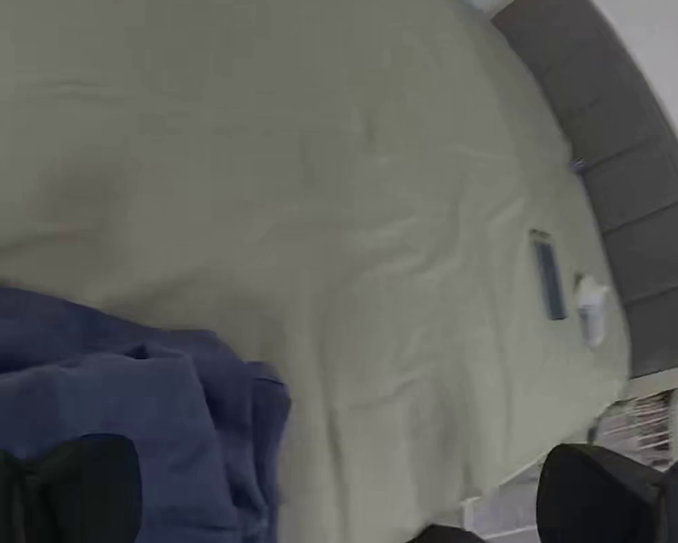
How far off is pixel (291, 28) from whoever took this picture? Measured from the camera, pixel (291, 28) is 13.1 inches away.
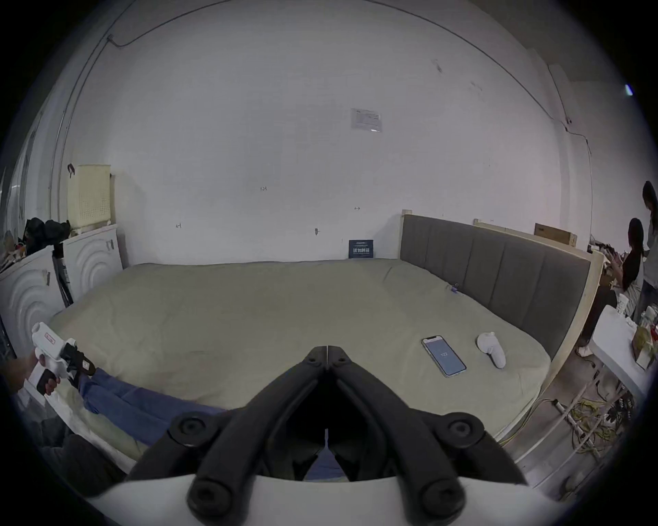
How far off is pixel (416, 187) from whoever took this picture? Measured from the camera, pixel (416, 187) is 50.7 inches away.
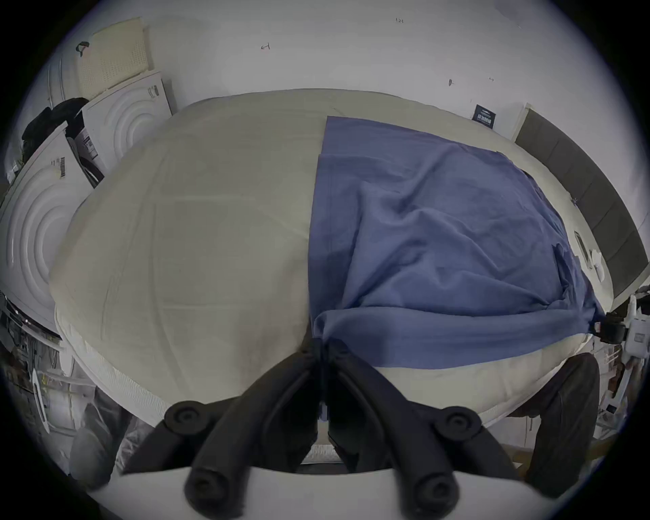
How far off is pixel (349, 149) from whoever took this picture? Measured from the camera, pixel (349, 149) is 10.4 inches away.
